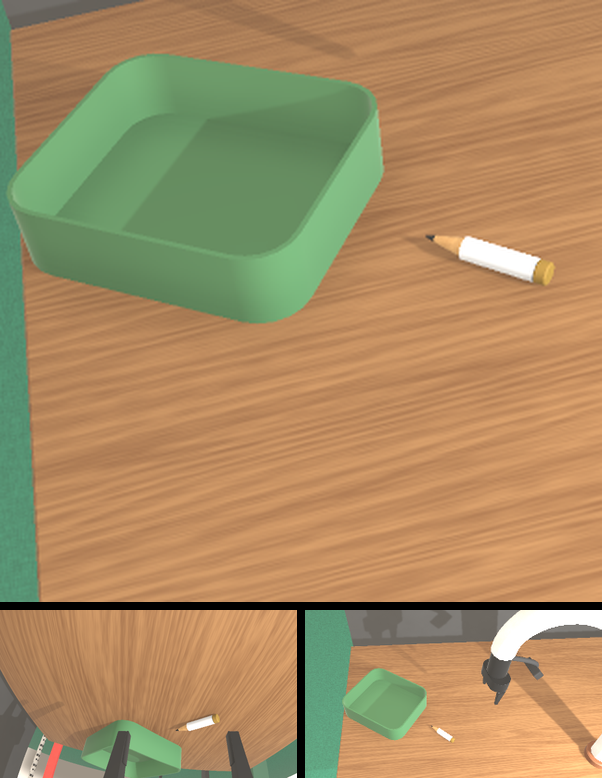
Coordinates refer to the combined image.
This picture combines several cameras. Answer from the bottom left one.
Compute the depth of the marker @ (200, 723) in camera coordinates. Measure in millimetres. 292 mm.
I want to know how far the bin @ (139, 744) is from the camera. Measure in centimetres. 32.5 cm.
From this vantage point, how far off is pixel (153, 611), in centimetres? 17.0 cm.
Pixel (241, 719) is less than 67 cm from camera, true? Yes.
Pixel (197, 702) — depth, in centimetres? 26.8 cm.
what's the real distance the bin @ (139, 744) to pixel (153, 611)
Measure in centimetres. 24.0 cm.
